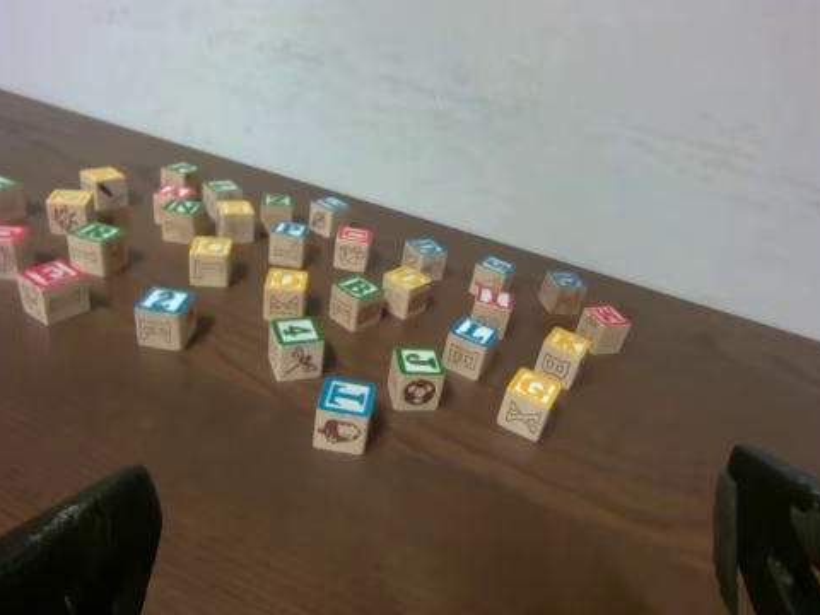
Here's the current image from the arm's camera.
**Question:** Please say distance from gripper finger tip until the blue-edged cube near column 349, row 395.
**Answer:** 23.1 cm in a straight line.

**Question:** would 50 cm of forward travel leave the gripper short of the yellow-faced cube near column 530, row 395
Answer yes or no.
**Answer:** no

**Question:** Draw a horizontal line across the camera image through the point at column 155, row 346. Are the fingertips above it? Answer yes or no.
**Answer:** No.

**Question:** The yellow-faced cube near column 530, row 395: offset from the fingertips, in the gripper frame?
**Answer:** The gripper should go 6.4 cm to the right, 12.9 cm down and 22.9 cm forward.

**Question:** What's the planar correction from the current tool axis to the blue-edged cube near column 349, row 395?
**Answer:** The sideways and vertical offset from the gripper's axis to the blue-edged cube near column 349, row 395 is 4.7 cm to the left and 10.9 cm down.

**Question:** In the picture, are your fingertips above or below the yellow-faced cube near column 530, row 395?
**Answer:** In the picture, the fingertips are below the yellow-faced cube near column 530, row 395.

